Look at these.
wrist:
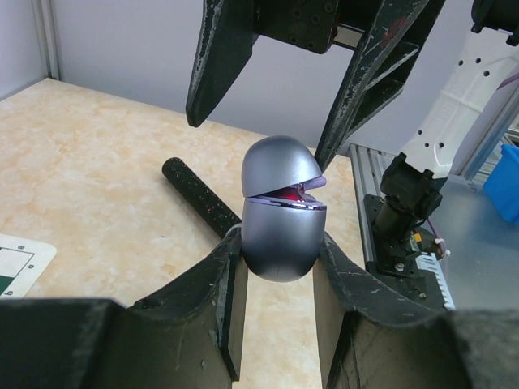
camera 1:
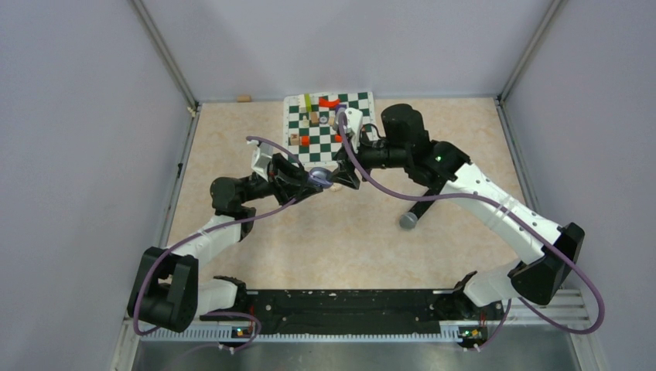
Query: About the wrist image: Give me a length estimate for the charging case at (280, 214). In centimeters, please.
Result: 4.8 centimeters
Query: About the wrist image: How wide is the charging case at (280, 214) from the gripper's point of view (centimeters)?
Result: 2.6 centimeters
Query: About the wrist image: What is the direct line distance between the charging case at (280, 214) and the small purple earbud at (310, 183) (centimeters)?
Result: 1.9 centimeters
